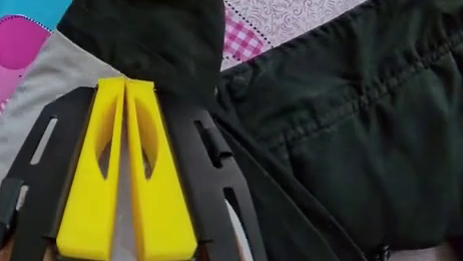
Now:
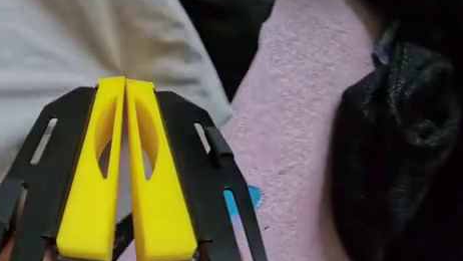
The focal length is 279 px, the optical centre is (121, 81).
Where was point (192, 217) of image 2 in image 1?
on the gripper
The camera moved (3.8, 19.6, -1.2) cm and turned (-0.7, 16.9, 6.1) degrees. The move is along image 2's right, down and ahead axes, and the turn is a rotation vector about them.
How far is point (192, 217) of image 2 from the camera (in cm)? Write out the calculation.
Match in image 1: it moves with the camera, so can't triangulate
Depth by eye ≈ 6.5 cm
